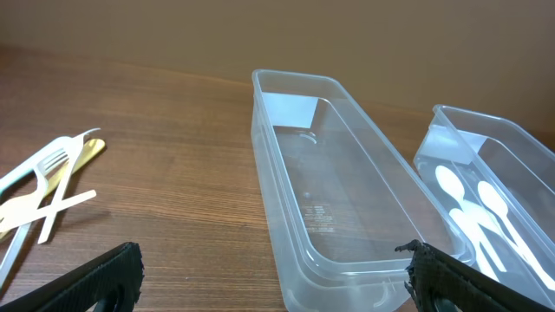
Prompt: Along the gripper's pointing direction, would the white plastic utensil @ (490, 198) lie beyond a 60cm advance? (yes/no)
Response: no

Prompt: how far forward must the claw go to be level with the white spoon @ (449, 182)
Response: 11.5in

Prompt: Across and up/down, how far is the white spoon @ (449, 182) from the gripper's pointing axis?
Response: right 10.2in / down 5.8in

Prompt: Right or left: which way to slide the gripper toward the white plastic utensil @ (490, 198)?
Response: right

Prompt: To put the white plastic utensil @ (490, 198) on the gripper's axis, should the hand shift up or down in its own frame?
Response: down

